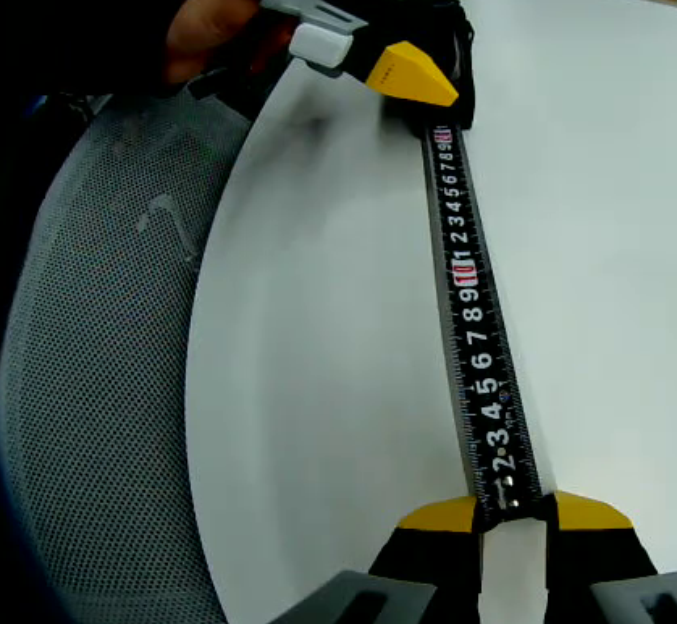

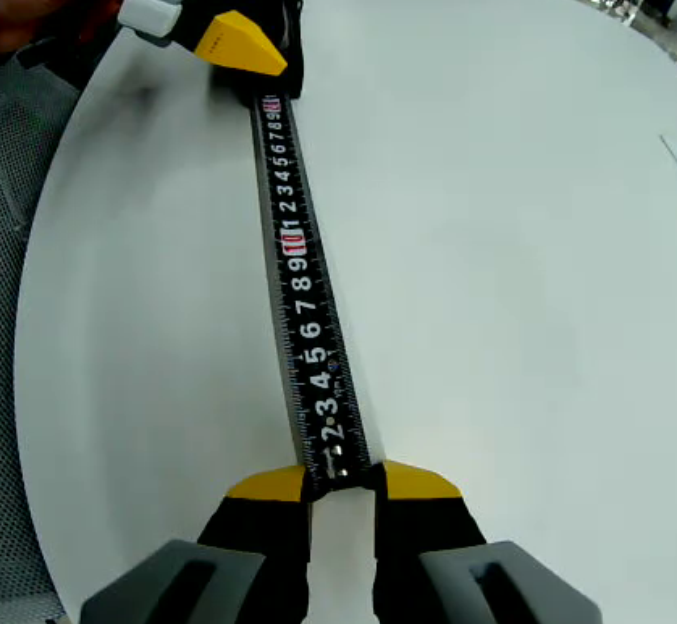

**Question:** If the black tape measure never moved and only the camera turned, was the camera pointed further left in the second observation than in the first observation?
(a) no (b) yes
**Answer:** a

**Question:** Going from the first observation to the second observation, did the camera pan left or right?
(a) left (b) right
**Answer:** b

